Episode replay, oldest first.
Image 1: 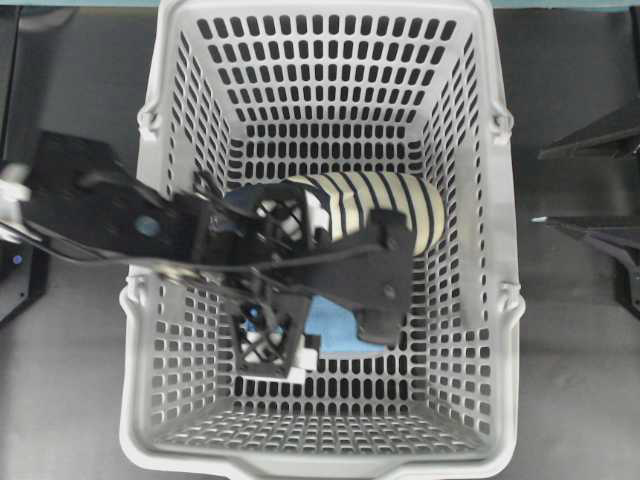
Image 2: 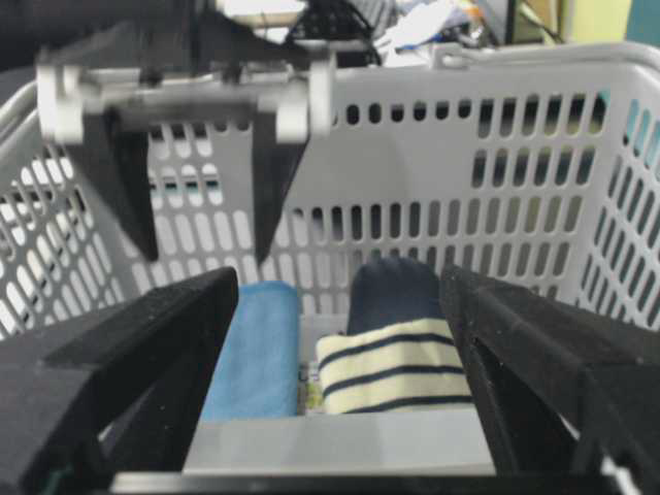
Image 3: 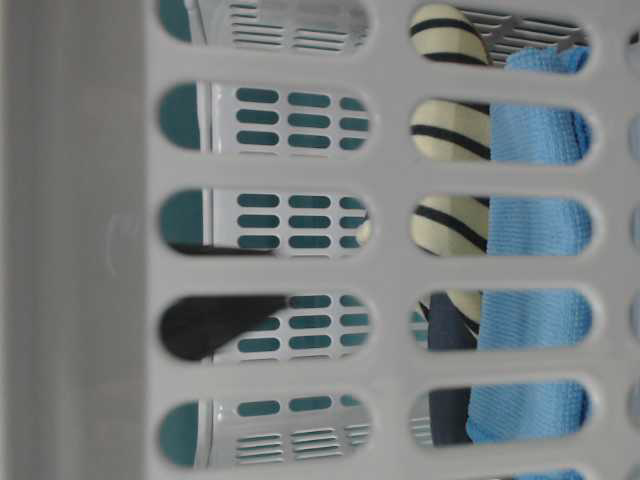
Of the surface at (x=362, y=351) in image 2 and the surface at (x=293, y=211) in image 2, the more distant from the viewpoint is the surface at (x=293, y=211) in image 2.
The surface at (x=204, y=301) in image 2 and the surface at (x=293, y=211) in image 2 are 382mm apart.
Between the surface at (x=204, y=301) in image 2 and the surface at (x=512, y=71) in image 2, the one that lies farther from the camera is the surface at (x=512, y=71) in image 2.
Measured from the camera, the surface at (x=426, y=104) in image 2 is 462mm away.
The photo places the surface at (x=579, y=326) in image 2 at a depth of 103mm.
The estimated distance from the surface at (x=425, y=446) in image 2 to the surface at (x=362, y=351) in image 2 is 163mm.
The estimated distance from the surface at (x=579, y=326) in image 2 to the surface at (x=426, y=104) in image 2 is 378mm.
